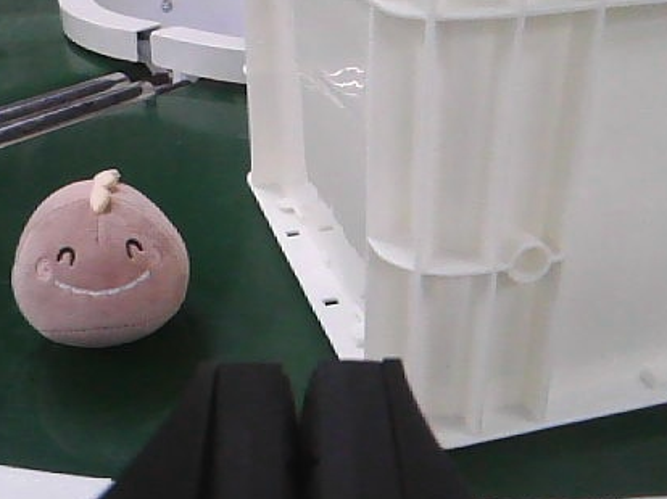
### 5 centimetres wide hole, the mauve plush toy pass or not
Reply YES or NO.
NO

